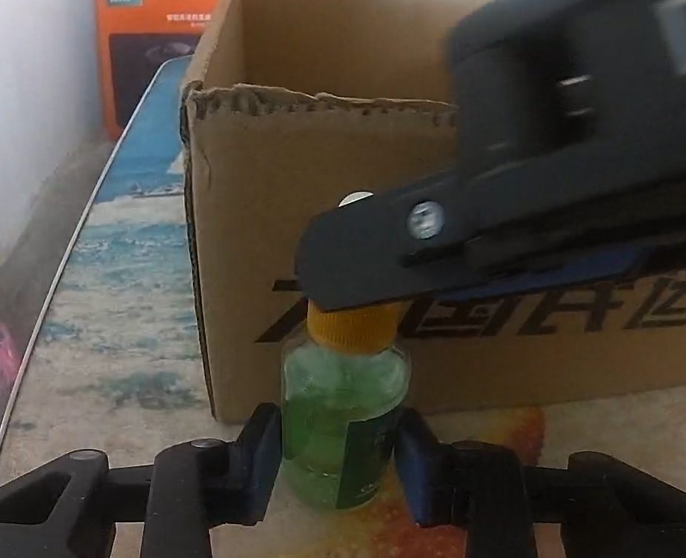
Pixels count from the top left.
distance from the printed mat near (115, 276) to the cardboard box near (548, 359) (centimeters)? No need to be exact.
=> 18 centimetres
Tell me how far it is between the corrugated box near (264, 217) and pixel (111, 19). [centimeters] No need to be exact.
=> 127 centimetres
Is the printed mat near (115, 276) less than 9 centimetres away from where the picture was taken? Return a boolean.
=> false
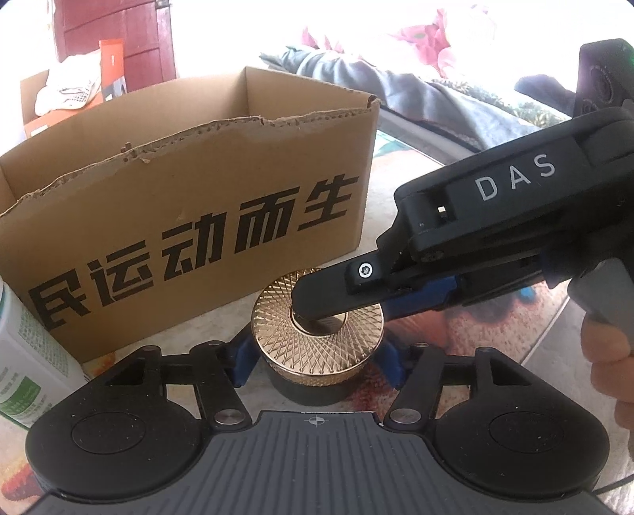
distance from the torn cardboard box near (198, 190) to the small jar near (317, 337) (centimeters)? No need to be exact.
=> 8 centimetres
Tell me how far it is between pixel (166, 262) and pixel (410, 117). [centimeters] No need to be exact.
=> 44 centimetres
Is the small jar near (317, 337) less than 9 centimetres away from where the picture was taken? Return a boolean.
=> false
